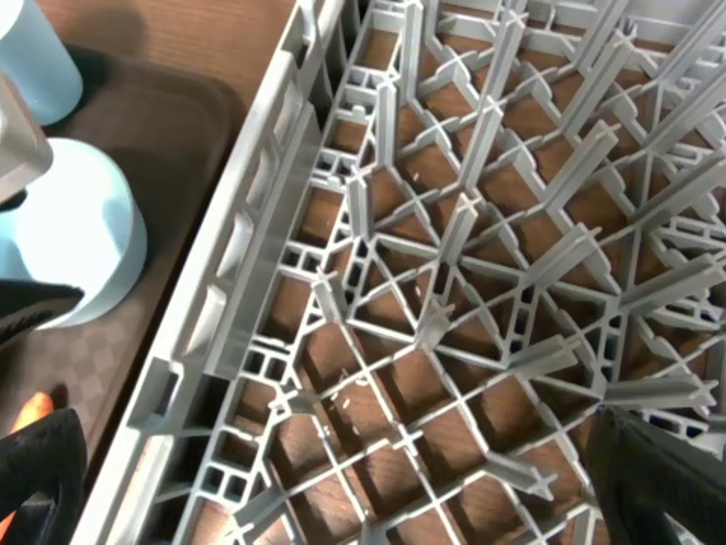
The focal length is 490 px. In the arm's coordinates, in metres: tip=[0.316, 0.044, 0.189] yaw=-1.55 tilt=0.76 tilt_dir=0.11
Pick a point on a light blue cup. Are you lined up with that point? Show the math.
Light blue cup: at (5, 29)
Spot straight below the gripper: (366, 441)
Gap right in the image ≈ -0.203 m
Gap up in the image ≈ 0.221 m
Image right, in the arm's axes = (cos(yaw), sin(yaw)) = (cos(-1.55), sin(-1.55)) = (0.021, -1.000)
Image up, in the arm's axes = (-sin(yaw), cos(yaw)) = (1.000, 0.021)
Move = gap right * image right + gap up * image up = -0.203 * (0.021, -1.000) + 0.221 * (1.000, 0.021) = (0.217, 0.208) m
New position = tip + move = (0.316, 0.044) + (0.217, 0.208) = (0.533, 0.252) m
Distance to move = sqrt(0.217^2 + 0.208^2) = 0.301 m
Lined up (within 0.02 m)? 0.301 >= 0.02, so no
